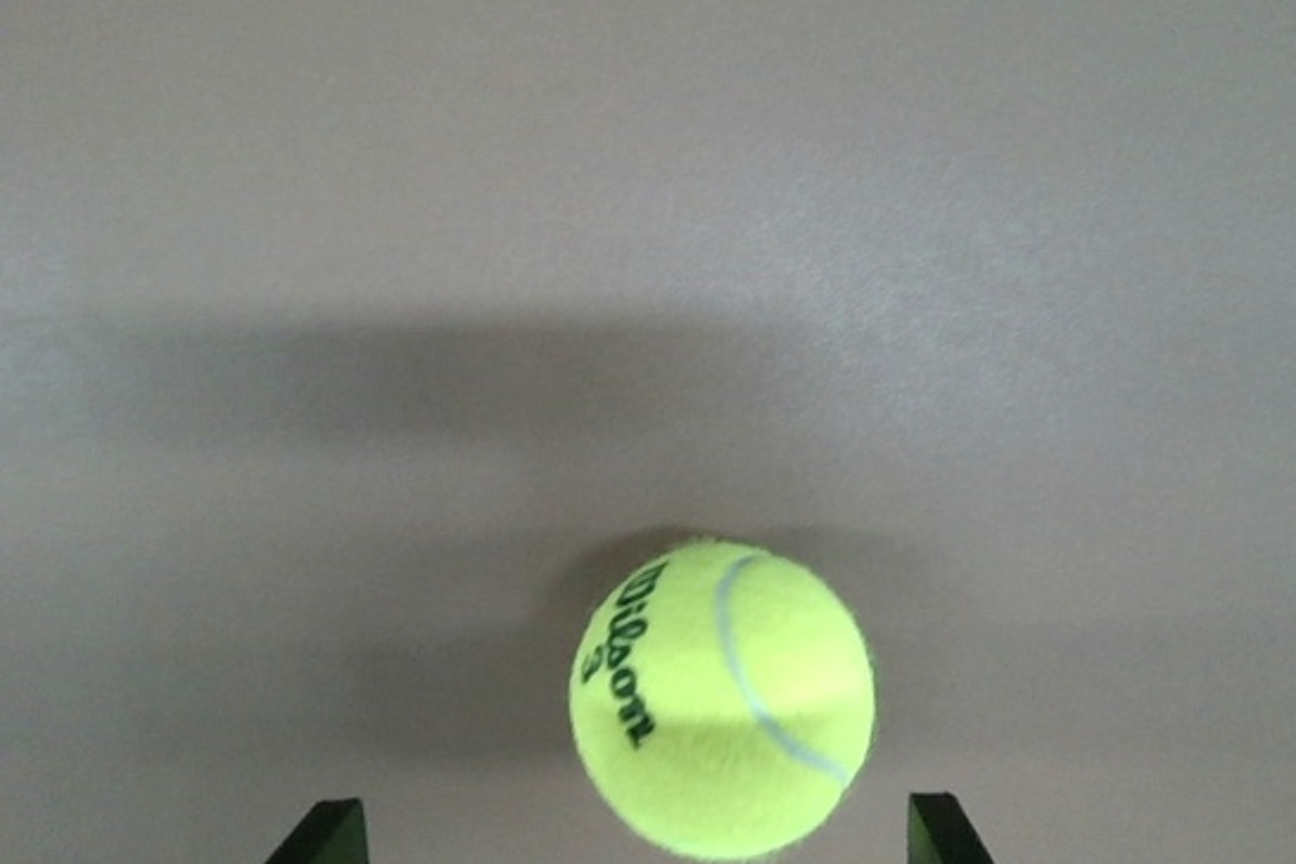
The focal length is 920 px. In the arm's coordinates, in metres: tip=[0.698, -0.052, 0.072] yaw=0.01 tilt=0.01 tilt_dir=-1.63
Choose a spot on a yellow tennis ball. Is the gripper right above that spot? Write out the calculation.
Yellow tennis ball: pixel (722, 675)
Where the gripper would land: (643, 763)
Error right in the picture: about 0.016 m
Error up in the picture: about 0.018 m
Picture right, in the arm's axes = (cos(yaw), sin(yaw)) = (cos(0.01), sin(0.01)) = (1.000, 0.010)
Picture up, in the arm's axes = (-sin(yaw), cos(yaw)) = (-0.010, 1.000)
Move = error right * picture right + error up * picture up = 0.016 * (1.000, 0.010) + 0.018 * (-0.010, 1.000) = (0.016, 0.018) m
New position = tip + move = (0.698, -0.052) + (0.016, 0.018) = (0.714, -0.034) m
Length of the move = sqrt(0.016^2 + 0.018^2) = 0.024 m
Lined up (within 0.02 m)? 0.024 >= 0.02, so no
